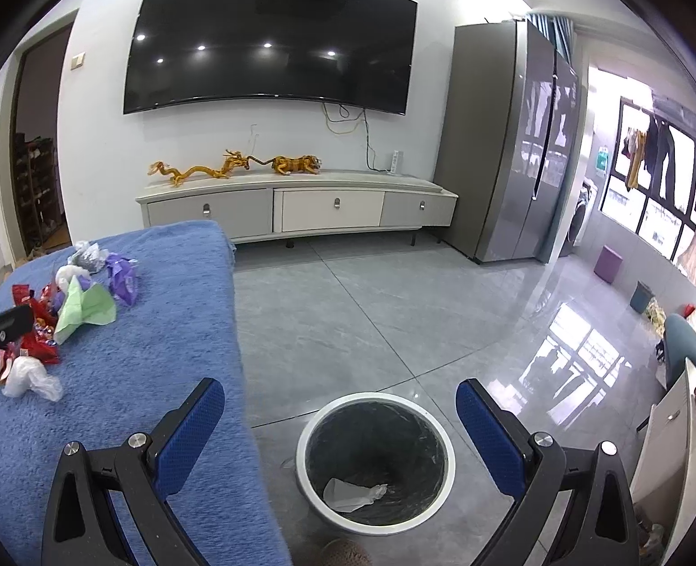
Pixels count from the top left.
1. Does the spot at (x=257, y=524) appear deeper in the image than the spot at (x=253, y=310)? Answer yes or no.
no
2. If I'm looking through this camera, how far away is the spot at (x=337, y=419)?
0.454 m
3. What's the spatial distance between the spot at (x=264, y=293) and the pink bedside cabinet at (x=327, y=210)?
not in this picture
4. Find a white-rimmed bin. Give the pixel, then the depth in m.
(x=375, y=460), 0.503 m
